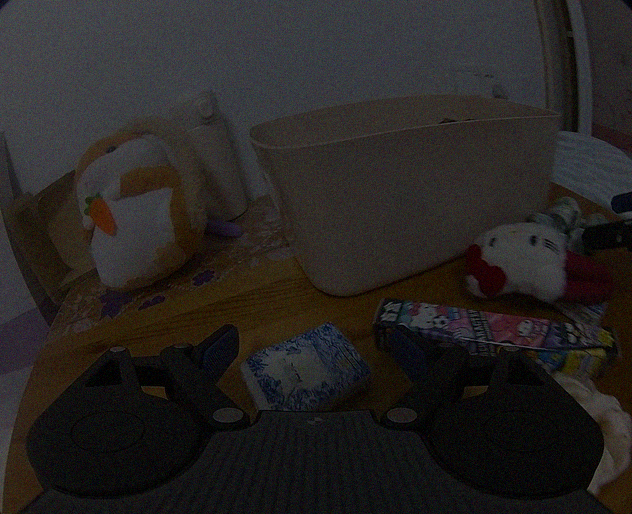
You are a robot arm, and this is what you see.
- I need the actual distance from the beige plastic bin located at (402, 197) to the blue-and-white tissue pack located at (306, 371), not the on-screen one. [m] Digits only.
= 0.117
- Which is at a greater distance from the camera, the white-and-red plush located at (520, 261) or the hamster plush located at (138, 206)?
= hamster plush
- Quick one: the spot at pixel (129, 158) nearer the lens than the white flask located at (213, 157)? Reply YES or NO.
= YES
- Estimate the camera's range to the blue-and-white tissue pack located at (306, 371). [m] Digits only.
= 0.153
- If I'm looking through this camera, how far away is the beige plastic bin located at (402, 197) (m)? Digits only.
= 0.172
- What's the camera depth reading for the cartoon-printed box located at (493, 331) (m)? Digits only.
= 0.138
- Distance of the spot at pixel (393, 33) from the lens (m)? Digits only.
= 0.373
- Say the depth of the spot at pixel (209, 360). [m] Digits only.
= 0.106
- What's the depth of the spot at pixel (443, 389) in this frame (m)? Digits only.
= 0.070
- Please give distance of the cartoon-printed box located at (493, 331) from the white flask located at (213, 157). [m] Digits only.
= 0.346
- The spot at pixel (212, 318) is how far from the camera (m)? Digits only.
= 0.230
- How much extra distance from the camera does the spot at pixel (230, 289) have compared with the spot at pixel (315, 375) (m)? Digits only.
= 0.111
